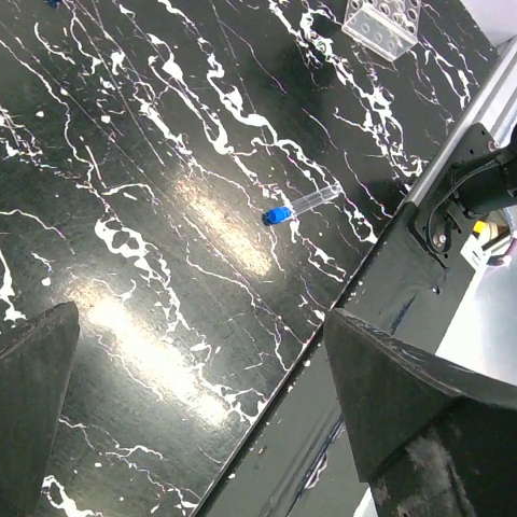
Measure the gap from the fingertips to the blue-capped test tube located at [279, 214]. Round it. The blue-capped test tube located at [279, 214] sits 24 cm from the gripper's fingertips.
